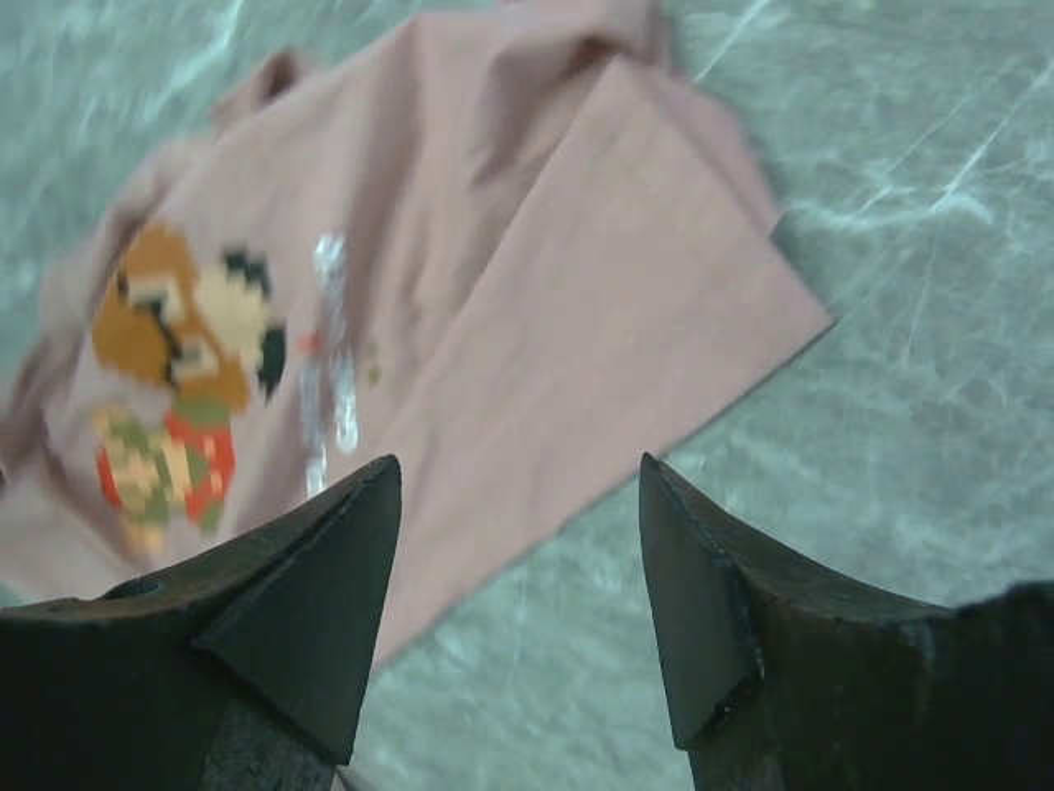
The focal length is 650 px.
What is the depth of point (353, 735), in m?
0.11
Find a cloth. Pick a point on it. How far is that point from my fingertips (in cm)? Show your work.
Where the fingertips would meet: at (516, 472), depth ≈ 14.9 cm
Cloth: at (470, 251), depth ≈ 32.1 cm
Forward = object depth - fingertip depth = 32.1 - 14.9 = 17.2 cm
Right of the fingertips ≈ -2.9 cm
Down from the fingertips ≈ -8.8 cm
Straight-line distance = √(forward² + right² + down²) = √(17.2² + (-2.9)² + (-8.8)²) = 19.5 cm
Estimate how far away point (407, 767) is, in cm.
35.2
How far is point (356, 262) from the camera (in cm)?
32.3
